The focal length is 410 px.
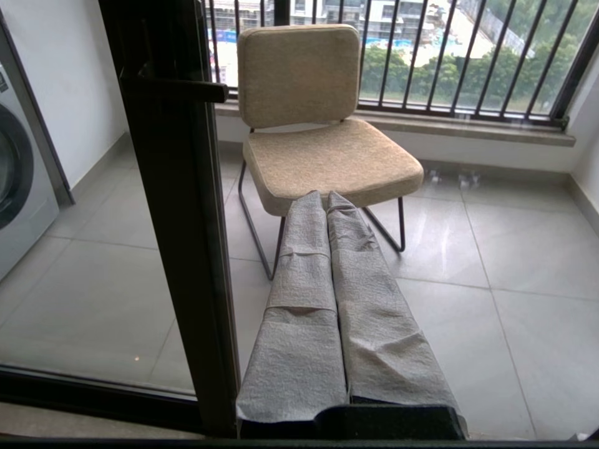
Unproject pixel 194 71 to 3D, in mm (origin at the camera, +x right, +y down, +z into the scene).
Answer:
(-106, -153, 410)

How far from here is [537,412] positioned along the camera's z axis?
1219mm

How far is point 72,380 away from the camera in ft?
3.692

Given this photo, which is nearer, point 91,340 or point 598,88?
point 91,340

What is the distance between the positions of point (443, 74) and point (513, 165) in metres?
0.598

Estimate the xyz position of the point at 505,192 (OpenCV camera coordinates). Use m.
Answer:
(1.016, -0.155, 2.034)

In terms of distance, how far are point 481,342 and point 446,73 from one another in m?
1.270

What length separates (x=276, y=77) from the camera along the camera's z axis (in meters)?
1.618

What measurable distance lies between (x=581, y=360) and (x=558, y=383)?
14.5cm

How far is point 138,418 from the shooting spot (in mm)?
1128

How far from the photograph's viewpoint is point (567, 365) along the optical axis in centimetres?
134.5

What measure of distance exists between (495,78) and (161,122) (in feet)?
6.419

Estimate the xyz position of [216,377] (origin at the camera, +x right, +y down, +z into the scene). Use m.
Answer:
(-0.179, 0.332, 0.868)

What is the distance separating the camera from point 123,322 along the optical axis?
4.521 feet

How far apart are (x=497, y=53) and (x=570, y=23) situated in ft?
0.995

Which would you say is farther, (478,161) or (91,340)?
(478,161)

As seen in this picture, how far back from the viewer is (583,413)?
1225 mm

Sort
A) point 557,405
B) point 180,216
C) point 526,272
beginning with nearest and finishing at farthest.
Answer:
1. point 180,216
2. point 557,405
3. point 526,272

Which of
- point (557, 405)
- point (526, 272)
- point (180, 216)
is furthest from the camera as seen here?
point (526, 272)

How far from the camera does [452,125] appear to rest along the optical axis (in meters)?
2.042

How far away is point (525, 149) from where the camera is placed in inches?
81.12

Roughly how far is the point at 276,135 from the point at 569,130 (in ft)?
4.748

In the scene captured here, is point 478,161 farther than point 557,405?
Yes
